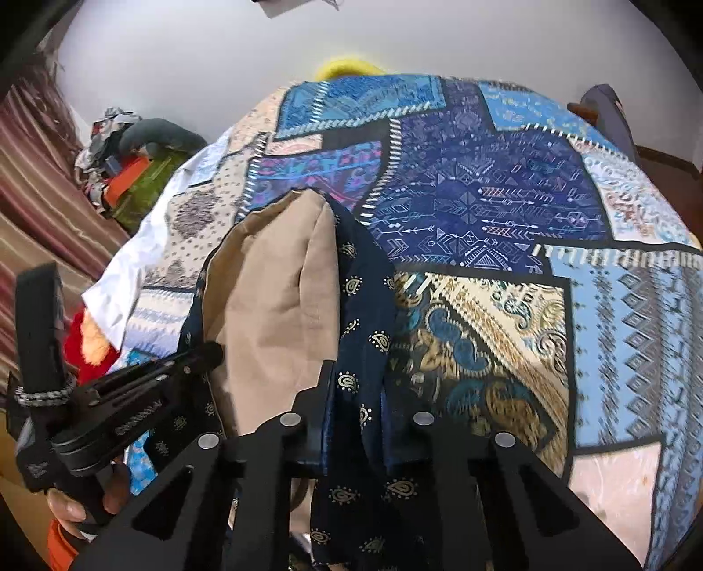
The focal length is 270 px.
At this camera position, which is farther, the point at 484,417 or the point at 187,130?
the point at 187,130

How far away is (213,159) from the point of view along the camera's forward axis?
42.5 cm

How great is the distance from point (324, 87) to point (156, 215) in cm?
47.2

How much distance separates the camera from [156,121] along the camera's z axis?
2.929ft

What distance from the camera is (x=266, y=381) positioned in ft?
0.518

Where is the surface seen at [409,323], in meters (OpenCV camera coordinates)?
(0.031, 0.015, 0.148)

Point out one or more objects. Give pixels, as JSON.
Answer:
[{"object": "striped curtain", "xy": [35, 185]}]

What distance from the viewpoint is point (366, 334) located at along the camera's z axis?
5.07 inches

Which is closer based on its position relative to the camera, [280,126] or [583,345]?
[583,345]

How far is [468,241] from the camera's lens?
0.168m

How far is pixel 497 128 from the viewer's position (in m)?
0.218

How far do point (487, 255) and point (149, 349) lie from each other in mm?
426

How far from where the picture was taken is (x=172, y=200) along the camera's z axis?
0.423 meters

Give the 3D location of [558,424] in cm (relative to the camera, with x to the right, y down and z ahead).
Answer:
(10.7, 6.8, 10.0)

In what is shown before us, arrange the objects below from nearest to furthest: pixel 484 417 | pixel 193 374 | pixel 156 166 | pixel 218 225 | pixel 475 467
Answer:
1. pixel 475 467
2. pixel 484 417
3. pixel 193 374
4. pixel 218 225
5. pixel 156 166

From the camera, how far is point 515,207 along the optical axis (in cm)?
17.1

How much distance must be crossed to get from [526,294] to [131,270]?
65.2 centimetres

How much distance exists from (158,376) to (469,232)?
0.753ft
